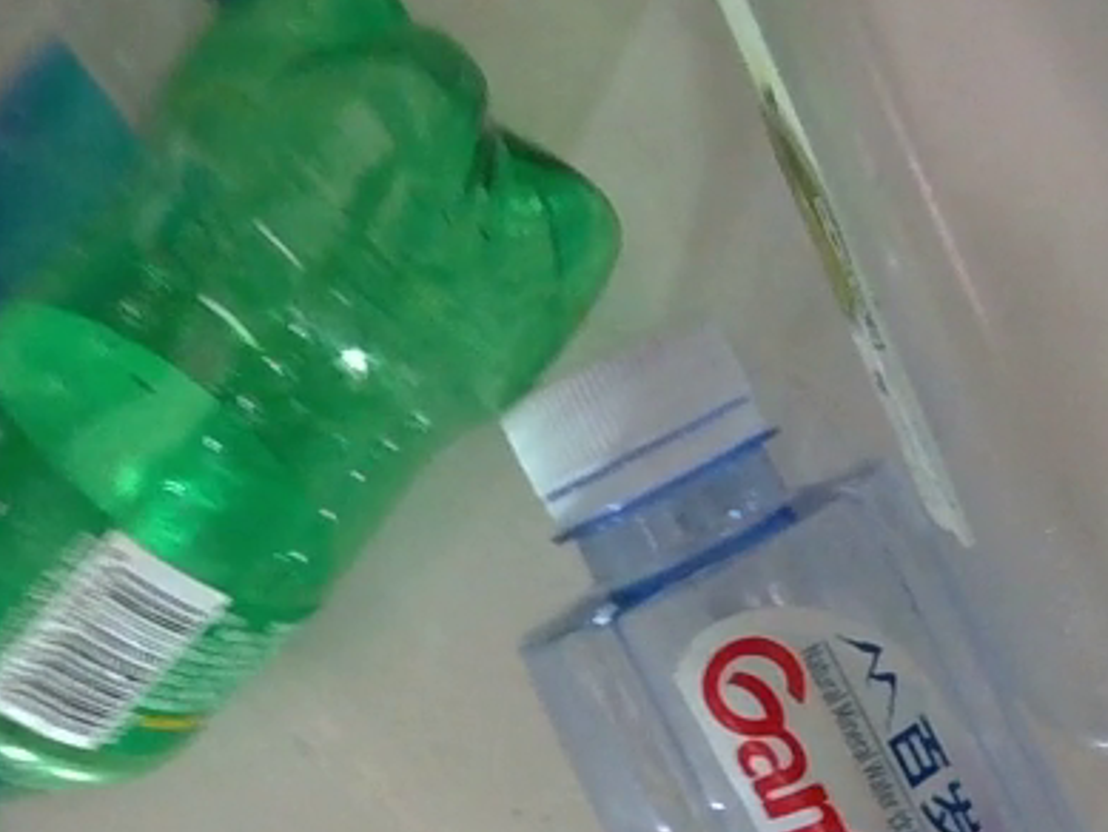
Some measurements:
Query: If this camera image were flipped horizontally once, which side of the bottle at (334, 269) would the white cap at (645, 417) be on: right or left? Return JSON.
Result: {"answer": "left"}
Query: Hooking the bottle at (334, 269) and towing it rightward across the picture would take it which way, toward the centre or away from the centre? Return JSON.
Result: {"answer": "toward the centre"}
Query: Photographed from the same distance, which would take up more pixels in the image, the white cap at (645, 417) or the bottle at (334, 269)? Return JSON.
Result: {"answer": "the bottle"}
